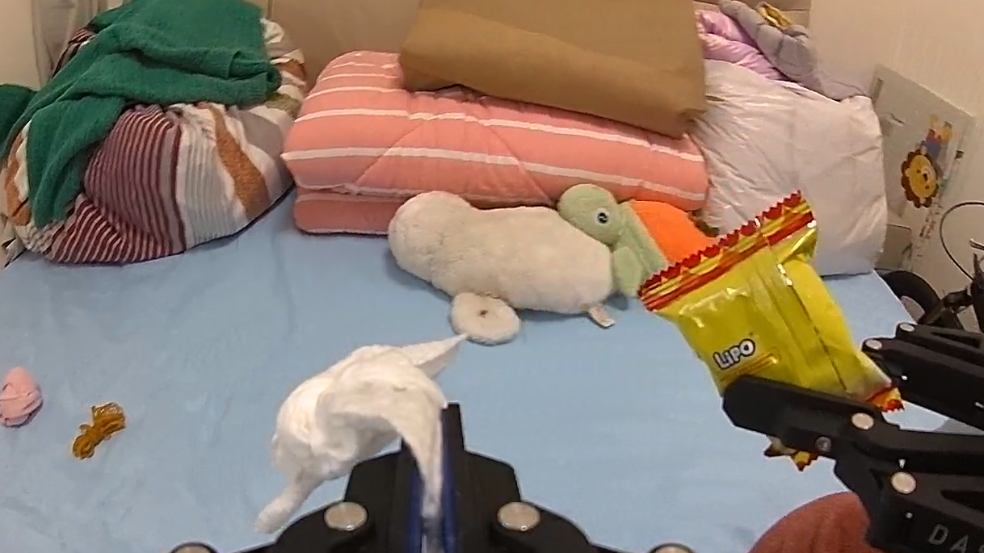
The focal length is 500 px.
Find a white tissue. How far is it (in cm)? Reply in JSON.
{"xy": [351, 412], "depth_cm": 11.2}
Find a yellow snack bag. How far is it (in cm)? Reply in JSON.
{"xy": [750, 302], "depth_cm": 12.9}
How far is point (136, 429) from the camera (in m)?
0.45
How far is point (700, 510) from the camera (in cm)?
38.7
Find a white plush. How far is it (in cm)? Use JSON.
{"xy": [526, 258], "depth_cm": 55.8}
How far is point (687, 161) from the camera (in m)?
0.63
